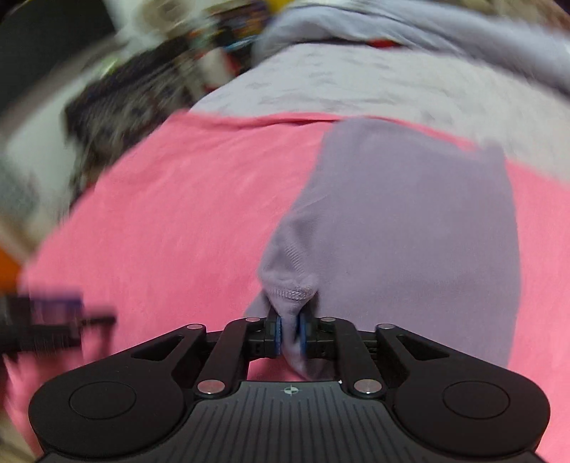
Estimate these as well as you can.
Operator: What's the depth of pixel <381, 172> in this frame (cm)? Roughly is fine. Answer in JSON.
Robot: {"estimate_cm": 21}
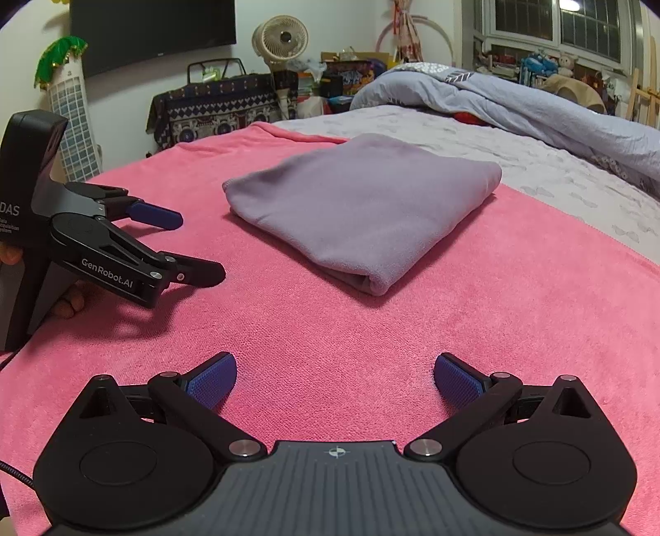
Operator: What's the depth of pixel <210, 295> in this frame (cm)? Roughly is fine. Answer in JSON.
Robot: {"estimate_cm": 19}
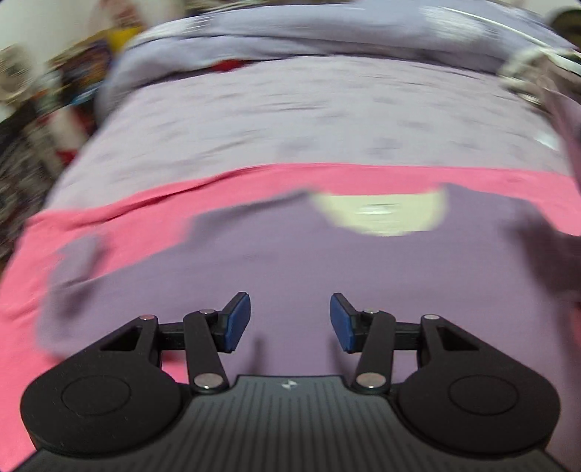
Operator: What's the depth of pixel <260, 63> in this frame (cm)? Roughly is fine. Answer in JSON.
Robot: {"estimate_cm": 62}
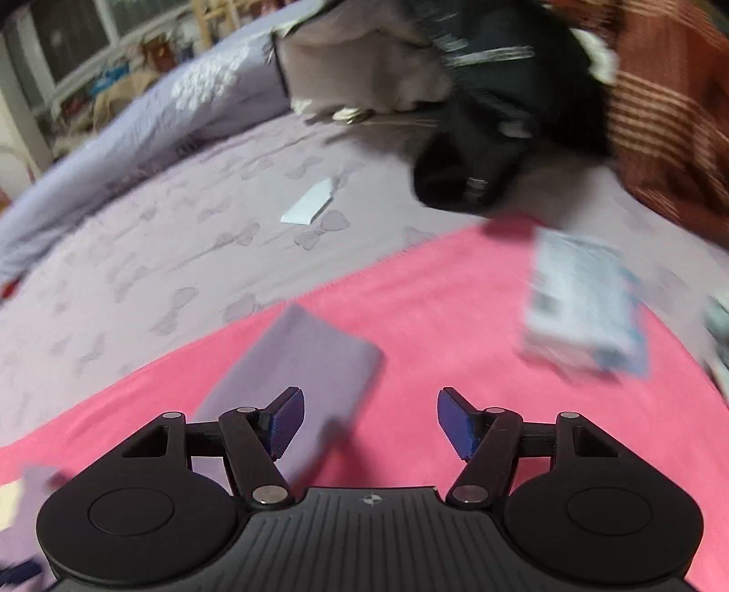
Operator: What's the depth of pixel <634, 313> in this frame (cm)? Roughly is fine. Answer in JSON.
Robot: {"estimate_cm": 15}
